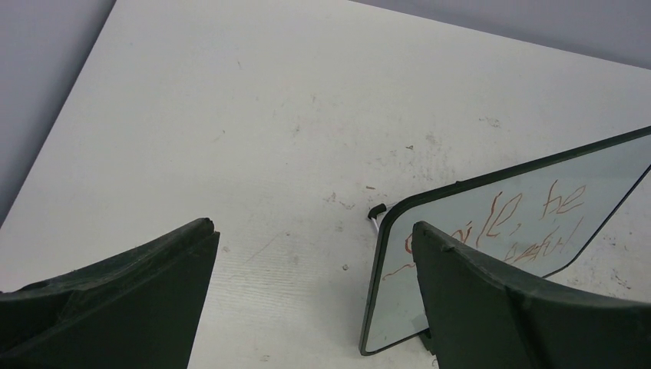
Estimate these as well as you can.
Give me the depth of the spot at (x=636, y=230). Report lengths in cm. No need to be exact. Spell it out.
forty-eight centimetres
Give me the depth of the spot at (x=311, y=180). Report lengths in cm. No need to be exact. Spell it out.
forty-two centimetres
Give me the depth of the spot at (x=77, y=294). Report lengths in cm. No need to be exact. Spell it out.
seven centimetres
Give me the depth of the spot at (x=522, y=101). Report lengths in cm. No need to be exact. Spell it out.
fifty-six centimetres
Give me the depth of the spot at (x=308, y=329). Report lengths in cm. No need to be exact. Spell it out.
thirty-five centimetres
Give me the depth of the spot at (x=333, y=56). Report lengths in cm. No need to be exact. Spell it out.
fifty-two centimetres
